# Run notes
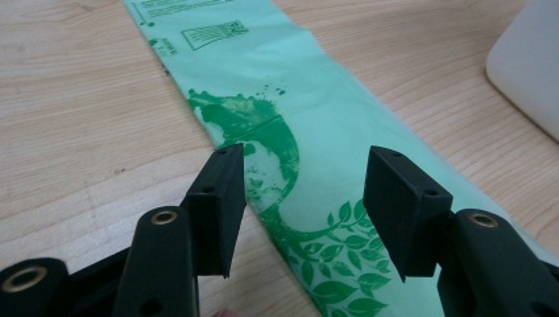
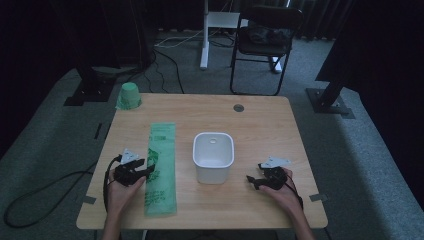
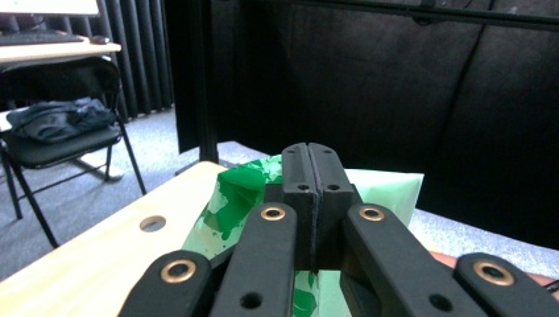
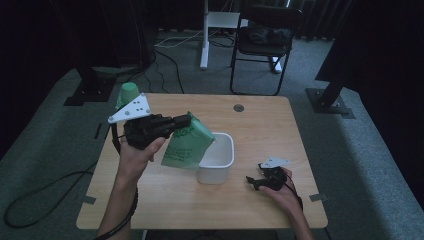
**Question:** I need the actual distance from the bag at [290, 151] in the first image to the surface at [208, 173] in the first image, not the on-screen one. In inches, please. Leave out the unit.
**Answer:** 2.9

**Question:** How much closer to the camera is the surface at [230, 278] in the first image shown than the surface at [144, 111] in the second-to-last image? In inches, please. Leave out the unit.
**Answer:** 90.6

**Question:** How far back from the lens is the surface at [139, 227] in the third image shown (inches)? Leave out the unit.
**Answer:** 21.4

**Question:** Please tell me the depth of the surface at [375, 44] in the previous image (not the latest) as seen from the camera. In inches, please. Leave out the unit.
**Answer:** 46.5

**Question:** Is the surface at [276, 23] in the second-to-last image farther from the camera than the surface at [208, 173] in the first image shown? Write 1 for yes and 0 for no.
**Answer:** 1

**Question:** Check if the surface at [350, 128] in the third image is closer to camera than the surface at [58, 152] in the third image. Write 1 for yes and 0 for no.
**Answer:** 0

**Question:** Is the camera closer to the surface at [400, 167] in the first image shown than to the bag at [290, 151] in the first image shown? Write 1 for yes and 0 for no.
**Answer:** 1

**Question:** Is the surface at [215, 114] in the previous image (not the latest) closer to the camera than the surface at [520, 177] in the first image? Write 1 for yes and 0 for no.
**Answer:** 0

